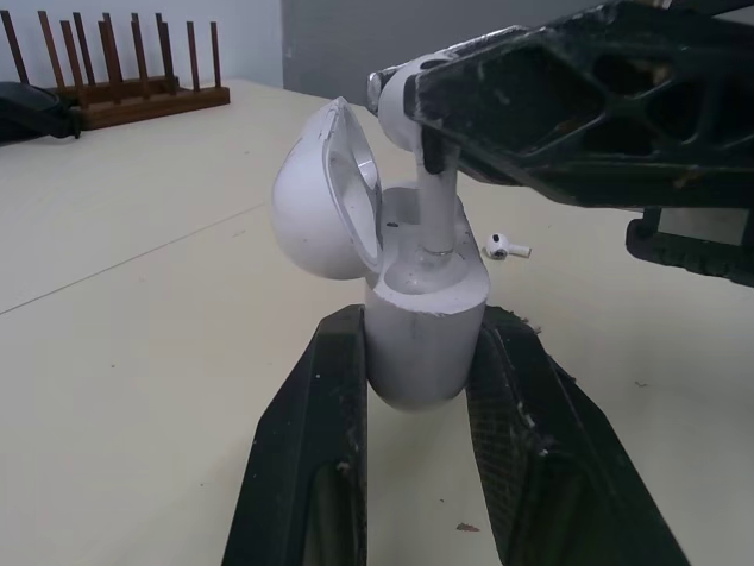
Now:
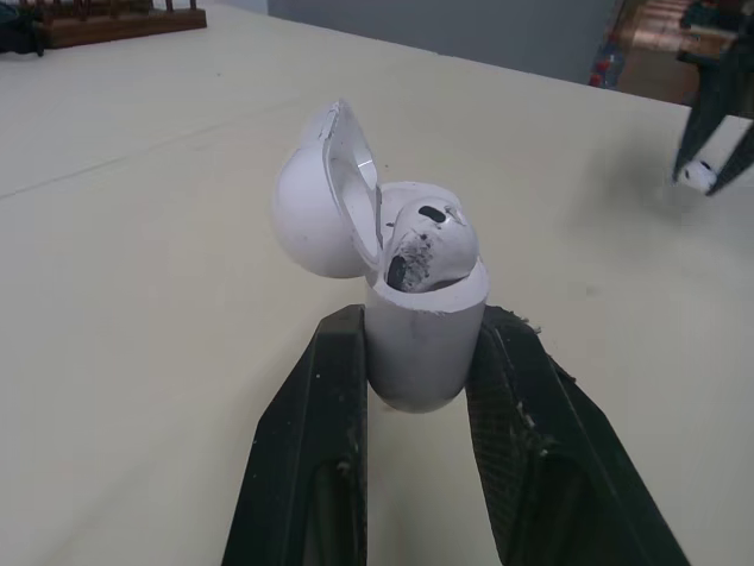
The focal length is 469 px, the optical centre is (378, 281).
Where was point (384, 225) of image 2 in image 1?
moved
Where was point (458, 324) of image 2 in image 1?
on the gripper
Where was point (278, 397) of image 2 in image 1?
on the gripper
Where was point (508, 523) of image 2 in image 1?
on the gripper
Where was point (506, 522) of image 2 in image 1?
on the gripper
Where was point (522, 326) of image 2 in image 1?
on the gripper
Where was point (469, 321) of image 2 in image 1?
on the gripper
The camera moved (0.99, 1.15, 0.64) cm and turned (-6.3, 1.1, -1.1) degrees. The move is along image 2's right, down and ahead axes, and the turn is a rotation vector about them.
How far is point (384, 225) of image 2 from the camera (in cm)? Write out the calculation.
Match in image 1: it moved, so can't triangulate
Estimated depth ≈ 7.8 cm
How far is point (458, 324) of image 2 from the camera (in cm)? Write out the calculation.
Match in image 1: it moves with the camera, so can't triangulate
Estimated depth ≈ 7.1 cm
